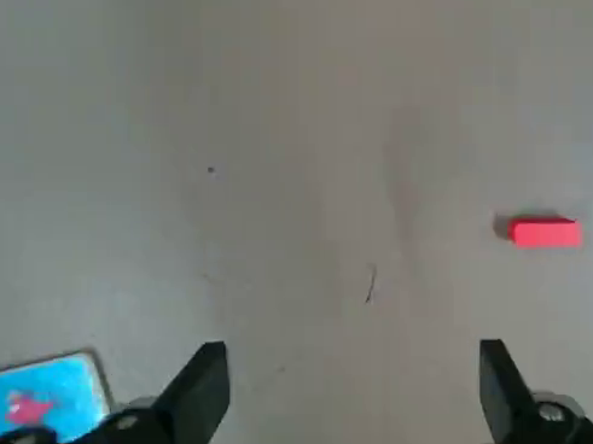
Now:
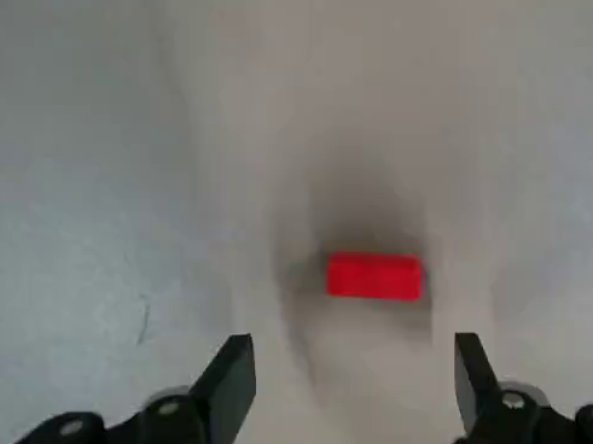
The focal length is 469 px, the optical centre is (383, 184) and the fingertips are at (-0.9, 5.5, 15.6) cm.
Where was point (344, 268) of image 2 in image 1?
[522, 229]
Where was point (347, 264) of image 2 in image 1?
[524, 227]
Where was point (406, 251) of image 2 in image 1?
[564, 214]
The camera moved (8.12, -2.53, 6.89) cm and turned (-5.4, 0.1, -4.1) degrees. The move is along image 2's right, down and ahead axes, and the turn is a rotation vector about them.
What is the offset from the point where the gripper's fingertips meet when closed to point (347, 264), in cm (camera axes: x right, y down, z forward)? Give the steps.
Match in image 1: (524, 227)
Lens distortion: small
Corrected for the turn = (524, 227) rotated by (5.4, -0.1, 4.1) degrees = (521, 193)
Shift in x = 521 − 347 = 174 px
Pixels from centre = 521 − 383 = 138 px
Depth = (focal length × move right − pixels from centre × move ahead) ÷ shift = (469 × 8.12 − 138 × 6.89) ÷ 174 = (3808.28 − 950.82) ÷ 174 = 2857.46 ÷ 174 = 16.4 cm
Right of the camera = (x − centre x) × depth ÷ focal length = (347 − 383) × 16.4 ÷ 469 = -1.3 cm
Down from the camera = (y − centre y) × depth ÷ focal length = (264 − 184) × 16.4 ÷ 469 = 2.8 cm
From the fingertips = (right, down, depth) − fingertips = (-1.3, 2.8, 16.4) − (-0.9, 5.5, 15.6) = (-0.4, -2.7, 0.8) cm
Would closing now pinch that exact spot? no
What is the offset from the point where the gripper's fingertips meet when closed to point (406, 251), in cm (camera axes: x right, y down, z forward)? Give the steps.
Match in image 1: (564, 214)
Lens distortion: small
Corrected for the turn = (564, 214) rotated by (5.4, -0.1, 4.1) degrees = (562, 183)
Shift in x = 562 − 406 = 156 px
Pixels from centre = 562 − 383 = 179 px
Depth = (focal length × move right − pixels from centre × move ahead) ÷ shift = (469 × 8.12 − 179 × 6.89) ÷ 156 = (3808.28 − 1233.31) ÷ 156 = 2574.97 ÷ 156 = 16.5 cm
Right of the camera = (x − centre x) × depth ÷ focal length = (406 − 383) × 16.5 ÷ 469 = 0.8 cm
Down from the camera = (y − centre y) × depth ÷ focal length = (251 − 184) × 16.5 ÷ 469 = 2.4 cm
From the fingertips = (right, down, depth) − fingertips = (0.8, 2.4, 16.5) − (-0.9, 5.5, 15.6) = (1.7, -3.1, 0.9) cm
Would closing now pinch that exact spot? no
